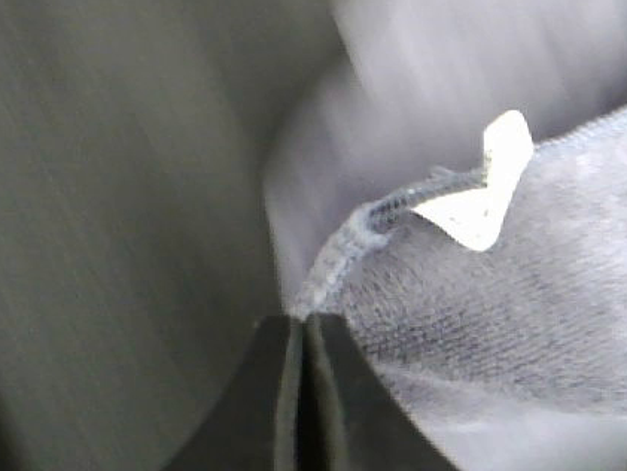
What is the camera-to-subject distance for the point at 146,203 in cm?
31.8

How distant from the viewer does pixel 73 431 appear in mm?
309

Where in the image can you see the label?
(483,201)

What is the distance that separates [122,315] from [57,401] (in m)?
0.043

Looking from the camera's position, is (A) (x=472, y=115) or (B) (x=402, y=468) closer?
(B) (x=402, y=468)

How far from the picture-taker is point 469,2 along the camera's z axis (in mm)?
311

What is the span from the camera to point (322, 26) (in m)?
0.326

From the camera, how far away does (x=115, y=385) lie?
31.1cm

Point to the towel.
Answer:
(599, 285)

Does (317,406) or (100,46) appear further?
(100,46)

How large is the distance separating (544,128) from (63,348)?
22.0cm

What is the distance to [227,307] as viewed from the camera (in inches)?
12.43

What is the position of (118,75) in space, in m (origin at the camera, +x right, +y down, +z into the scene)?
(-0.087, -0.071, 0.322)

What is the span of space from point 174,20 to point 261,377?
26.1cm

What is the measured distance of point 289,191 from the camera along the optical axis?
31.9 cm

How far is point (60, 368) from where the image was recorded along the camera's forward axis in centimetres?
31.1

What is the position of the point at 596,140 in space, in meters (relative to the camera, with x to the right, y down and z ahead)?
(0.113, -0.038, 0.297)

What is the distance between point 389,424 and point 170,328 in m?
0.238
